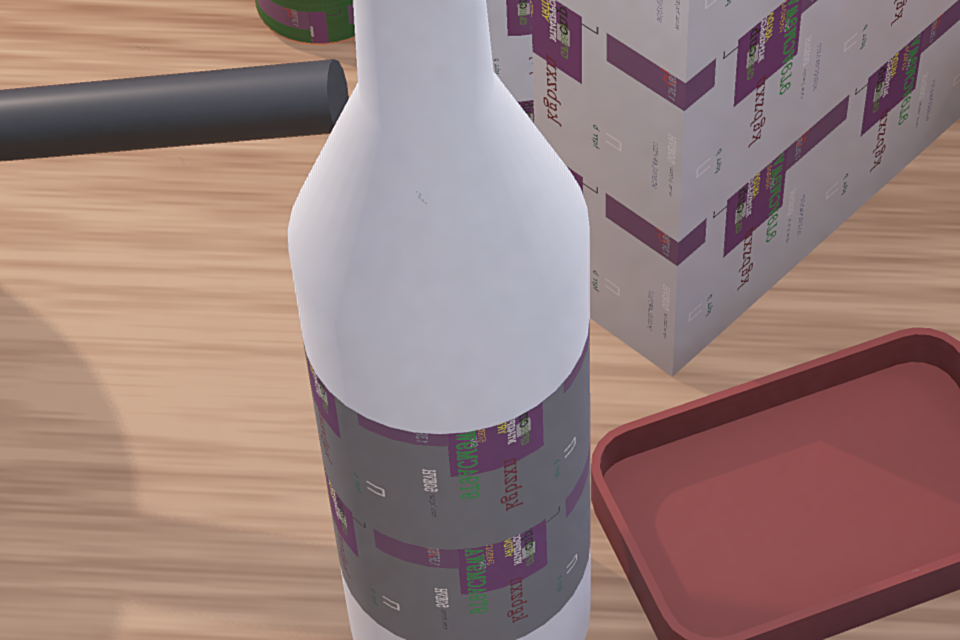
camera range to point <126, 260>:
32.4 inches.
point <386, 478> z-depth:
24.0 inches.
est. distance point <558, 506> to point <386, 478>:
2.1 inches.
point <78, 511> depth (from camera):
29.8 inches.
